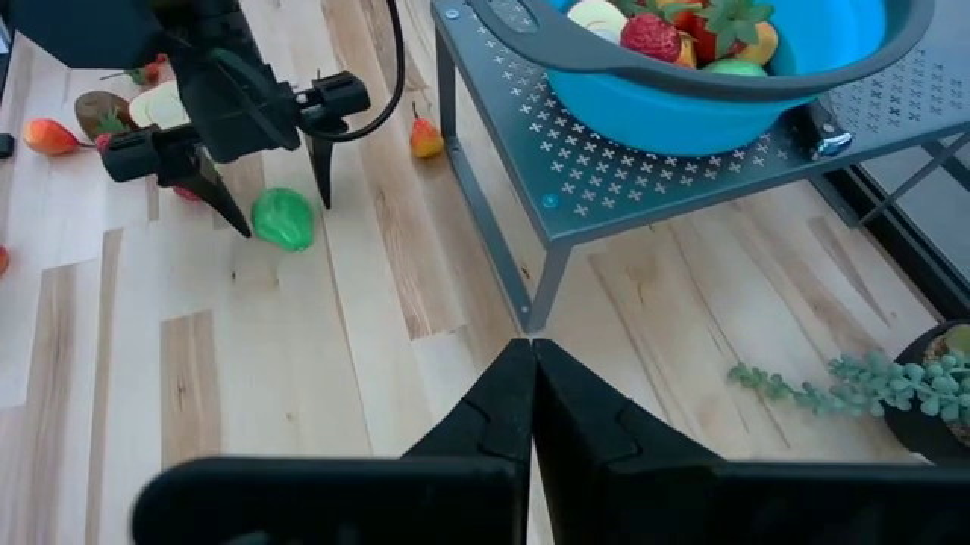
What depth direction, closer to the camera or farther from it, takes the bright green toy fruit located at [281, 209] to the blue bowl located at [664, 108]? -> closer
For a robot that picked up the red strawberry located at [652, 37], which way would it carry it to reach the bright green toy fruit located at [281, 209], left or right in the frame? -> left
Is the width of the bright green toy fruit located at [281, 209] under 3 centimeters? -> no
Considering only the vertical axis of the image, is the bright green toy fruit located at [281, 209] down or up from the blue bowl located at [664, 108]? -> down
